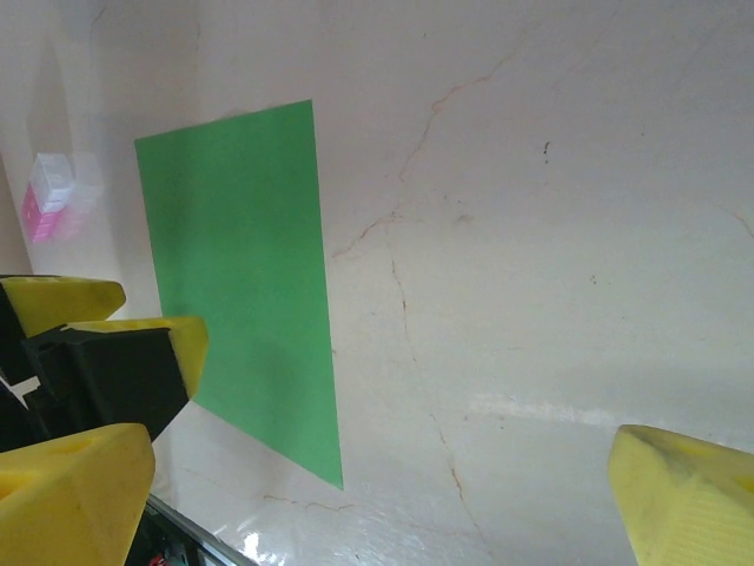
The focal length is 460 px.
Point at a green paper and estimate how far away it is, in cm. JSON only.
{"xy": [231, 188], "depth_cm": 25.6}
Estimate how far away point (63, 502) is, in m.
0.070
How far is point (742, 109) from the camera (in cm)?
10.5
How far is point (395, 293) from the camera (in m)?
0.190
